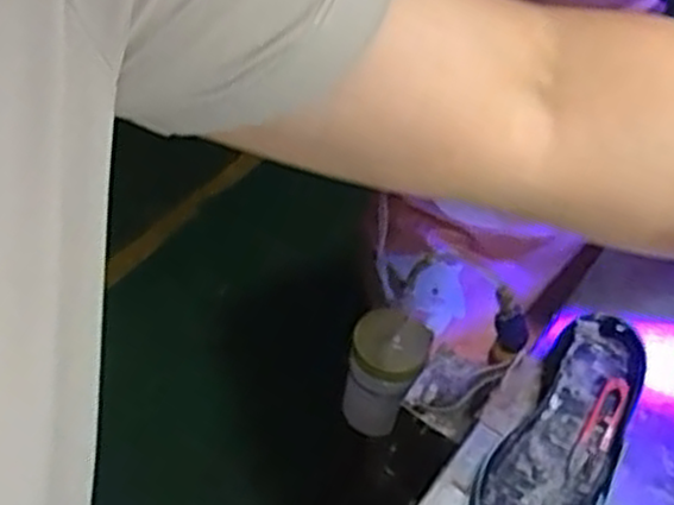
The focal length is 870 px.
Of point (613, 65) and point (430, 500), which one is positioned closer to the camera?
point (613, 65)

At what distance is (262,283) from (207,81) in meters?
1.630

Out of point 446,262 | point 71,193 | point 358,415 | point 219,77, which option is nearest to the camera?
point 71,193

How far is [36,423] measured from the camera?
0.269 m

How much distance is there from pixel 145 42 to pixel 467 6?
0.403 feet

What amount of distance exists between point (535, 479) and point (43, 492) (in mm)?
534

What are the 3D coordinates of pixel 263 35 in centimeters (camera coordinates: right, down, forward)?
(-2.4, -7.0, 27.6)

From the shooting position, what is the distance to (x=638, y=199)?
1.101 feet

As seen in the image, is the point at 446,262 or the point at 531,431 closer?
the point at 531,431

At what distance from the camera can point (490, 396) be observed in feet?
2.624

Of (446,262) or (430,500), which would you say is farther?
(446,262)

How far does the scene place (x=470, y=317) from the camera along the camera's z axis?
108.6cm

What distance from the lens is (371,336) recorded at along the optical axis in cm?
88.5

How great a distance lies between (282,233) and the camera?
1.878m

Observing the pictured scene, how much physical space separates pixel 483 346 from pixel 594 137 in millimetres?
772

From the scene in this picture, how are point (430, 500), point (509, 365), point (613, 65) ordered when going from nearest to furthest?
point (613, 65), point (430, 500), point (509, 365)

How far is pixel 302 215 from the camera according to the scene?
6.085ft

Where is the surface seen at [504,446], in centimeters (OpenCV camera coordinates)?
(13.7, 16.0, 74.8)

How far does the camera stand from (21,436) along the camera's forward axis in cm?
26.5

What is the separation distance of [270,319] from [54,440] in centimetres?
162.8

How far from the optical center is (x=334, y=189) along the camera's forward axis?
1793 millimetres

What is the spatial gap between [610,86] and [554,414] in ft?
1.592

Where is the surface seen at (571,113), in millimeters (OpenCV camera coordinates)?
(88, -53, 338)
